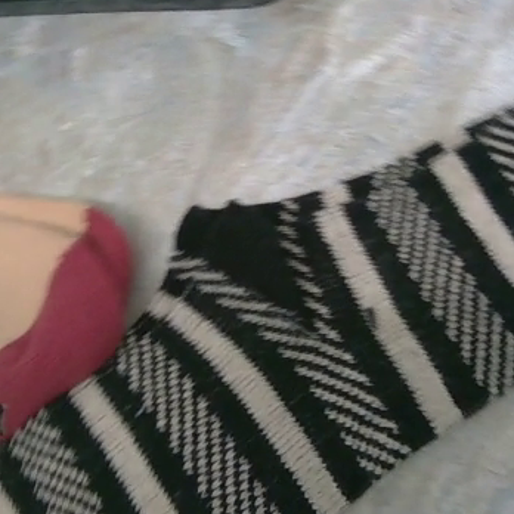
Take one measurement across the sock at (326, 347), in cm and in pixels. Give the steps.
Physical size ≈ 10.5 cm
Opposite edges: (226, 208), (404, 456)
Size in the image = sqrt((404 - 226)^2 + (456 - 208)^2) = 305 px
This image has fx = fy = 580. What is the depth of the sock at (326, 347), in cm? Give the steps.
Distance from the camera = focal length * physical size / size in the image = 580 * 10.5 / 305 = 20.0 cm
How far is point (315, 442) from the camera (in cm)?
17.8
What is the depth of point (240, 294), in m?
0.203
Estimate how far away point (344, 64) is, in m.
0.249
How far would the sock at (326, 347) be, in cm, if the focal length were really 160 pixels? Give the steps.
Distance from the camera = focal length * physical size / size in the image = 160 * 10.5 / 305 = 5.5 cm
